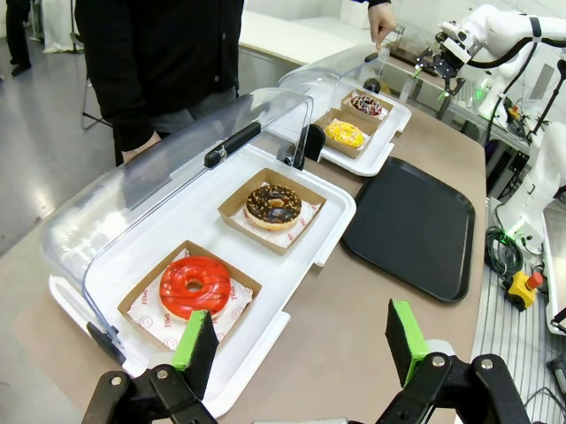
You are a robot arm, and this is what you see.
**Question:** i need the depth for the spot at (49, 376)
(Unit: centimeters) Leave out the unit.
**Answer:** 29.8

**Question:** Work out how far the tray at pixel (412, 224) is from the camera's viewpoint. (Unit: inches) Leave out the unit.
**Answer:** 23.9

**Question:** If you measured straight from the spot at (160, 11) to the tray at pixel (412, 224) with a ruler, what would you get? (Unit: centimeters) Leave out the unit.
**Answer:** 62.8

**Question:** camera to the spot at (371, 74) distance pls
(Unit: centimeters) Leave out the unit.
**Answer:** 91.2

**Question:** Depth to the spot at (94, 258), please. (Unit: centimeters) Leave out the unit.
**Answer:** 23.8

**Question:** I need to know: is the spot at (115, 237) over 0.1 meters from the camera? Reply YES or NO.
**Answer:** YES.

